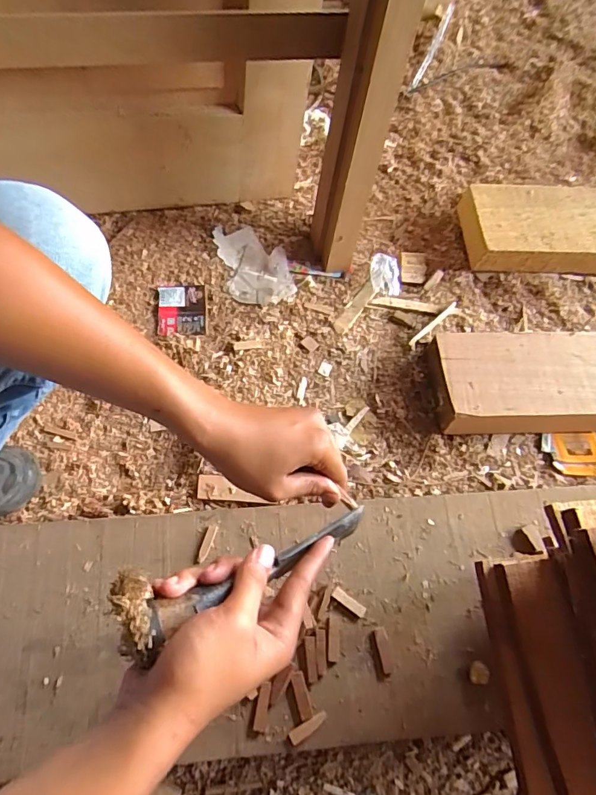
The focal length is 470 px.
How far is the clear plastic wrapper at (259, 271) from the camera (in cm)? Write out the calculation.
Edge pixels: (243, 227), (267, 306)
Real size ≈ 14.3 cm
Size in pixels = √((267 - 243)² + (306 - 227)²) = 83 px
Depth = focal length · real size / size in pixels = 470 · 14.3 / 83 = 81.0 cm
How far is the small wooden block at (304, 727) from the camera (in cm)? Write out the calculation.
Edge pixels: (289, 742), (326, 713)
Real size ≈ 5.3 cm
Size in pixels = √((326 - 289)² + (742 - 713)²) = 47 px
Depth = focal length · real size / size in pixels = 470 · 5.3 / 47 = 53.0 cm
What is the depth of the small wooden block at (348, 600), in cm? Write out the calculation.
Edge pixels: (332, 590), (365, 616)
Real size ≈ 5.3 cm
Size in pixels = √((365 - 332)² + (616 - 590)²) = 42 px
Depth = focal length · real size / size in pixels = 470 · 5.3 / 42 = 59.3 cm
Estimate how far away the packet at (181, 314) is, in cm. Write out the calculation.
Edge pixels: (187, 285), (187, 336)
Real size ≈ 8.6 cm
Size in pixels = 336 - 285 = 51 px
Depth = focal length · real size / size in pixels = 470 · 8.6 / 51 = 79.3 cm
